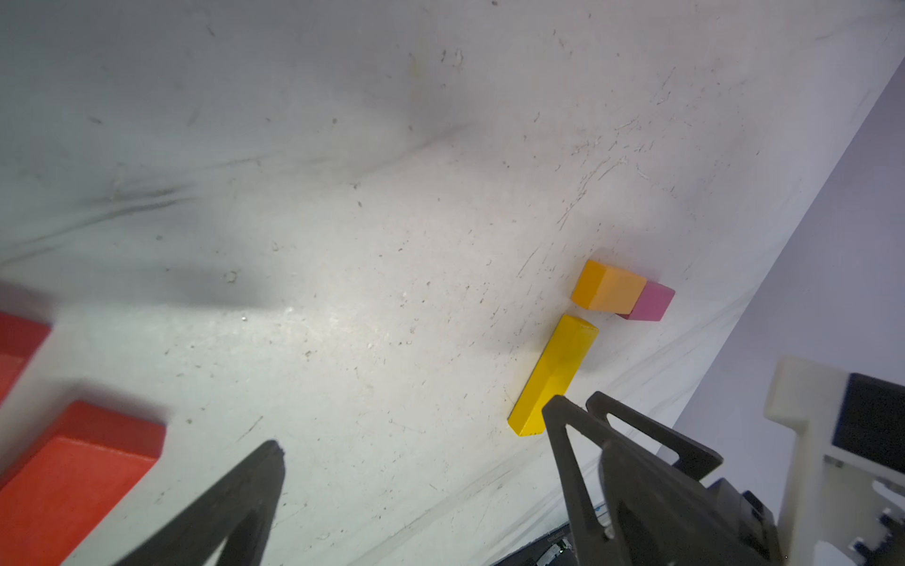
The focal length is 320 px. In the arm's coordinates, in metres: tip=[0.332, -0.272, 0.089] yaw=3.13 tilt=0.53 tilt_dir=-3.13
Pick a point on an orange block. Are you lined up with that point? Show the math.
Orange block: at (70, 478)
Spot straight below the gripper: (369, 334)
Offset right in the image ≈ -0.101 m
Offset up in the image ≈ -0.008 m
Image right, in the arm's axes = (cos(yaw), sin(yaw)) = (cos(3.13), sin(3.13)) = (-1.000, 0.012)
Image up, in the arm's axes = (-sin(yaw), cos(yaw)) = (-0.012, -1.000)
Move = offset right × image right + offset up × image up = -0.101 × (-1.000, 0.012) + (-0.008) × (-0.012, -1.000) = (0.101, 0.007) m
Target = tip + move = (0.332, -0.272) + (0.101, 0.007) = (0.433, -0.265) m
Length of the move = √(0.101² + 0.007²) = 0.101 m
Lined up (within 0.02 m)? 0.101 ≥ 0.02, so no
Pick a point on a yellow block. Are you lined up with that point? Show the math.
Yellow block: at (567, 348)
Spot straight below the gripper: (369, 334)
Offset right in the image ≈ 0.131 m
Offset up in the image ≈ -0.050 m
Image right, in the arm's axes = (cos(yaw), sin(yaw)) = (cos(3.13), sin(3.13)) = (-1.000, 0.012)
Image up, in the arm's axes = (-sin(yaw), cos(yaw)) = (-0.012, -1.000)
Move = offset right × image right + offset up × image up = 0.131 × (-1.000, 0.012) + (-0.050) × (-0.012, -1.000) = (-0.130, 0.052) m
Target = tip + move = (0.332, -0.272) + (-0.130, 0.052) = (0.202, -0.220) m
Length of the move = √((-0.130)² + 0.052²) = 0.140 m
Lined up (within 0.02 m)? 0.140 ≥ 0.02, so no
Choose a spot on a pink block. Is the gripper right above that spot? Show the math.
Pink block: at (655, 299)
Spot straight below the gripper: (369, 334)
Offset right in the image ≈ 0.229 m
Offset up in the image ≈ -0.041 m, ignoring height (the point only appears above the landing spot because of the viewpoint)
Image right, in the arm's axes = (cos(yaw), sin(yaw)) = (cos(3.13), sin(3.13)) = (-1.000, 0.012)
Image up, in the arm's axes = (-sin(yaw), cos(yaw)) = (-0.012, -1.000)
Move = offset right × image right + offset up × image up = 0.229 × (-1.000, 0.012) + (-0.041) × (-0.012, -1.000) = (-0.229, 0.044) m
Target = tip + move = (0.332, -0.272) + (-0.229, 0.044) = (0.103, -0.228) m
Length of the move = √((-0.229)² + 0.044²) = 0.233 m
Lined up (within 0.02 m)? 0.233 ≥ 0.02, so no
